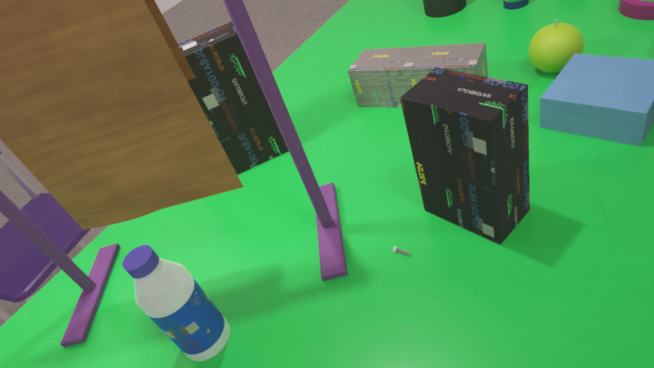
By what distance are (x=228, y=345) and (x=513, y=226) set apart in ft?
1.11

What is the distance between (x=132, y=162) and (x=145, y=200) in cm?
5.2

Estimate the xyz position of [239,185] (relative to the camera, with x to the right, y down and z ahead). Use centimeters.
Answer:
(-9.7, 0.1, 50.8)

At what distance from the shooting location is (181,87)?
0.43m

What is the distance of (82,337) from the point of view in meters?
0.56

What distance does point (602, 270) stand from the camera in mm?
443

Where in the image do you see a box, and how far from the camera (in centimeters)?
[471, 149], 43.5 centimeters

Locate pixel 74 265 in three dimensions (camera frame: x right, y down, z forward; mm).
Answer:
(-327, 105, 595)

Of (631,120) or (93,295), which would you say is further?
(93,295)

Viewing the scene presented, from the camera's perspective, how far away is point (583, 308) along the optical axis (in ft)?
1.38

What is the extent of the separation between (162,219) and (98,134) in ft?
0.91

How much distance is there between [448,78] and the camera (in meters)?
0.46

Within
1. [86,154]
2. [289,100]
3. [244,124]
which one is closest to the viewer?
[86,154]

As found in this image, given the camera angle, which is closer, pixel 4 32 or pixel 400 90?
pixel 4 32

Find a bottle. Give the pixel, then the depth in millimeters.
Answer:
(176, 304), 443 millimeters

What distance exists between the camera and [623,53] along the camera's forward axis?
685 mm

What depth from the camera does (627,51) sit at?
2.251 ft

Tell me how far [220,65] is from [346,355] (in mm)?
417

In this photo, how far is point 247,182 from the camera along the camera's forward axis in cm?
72.1
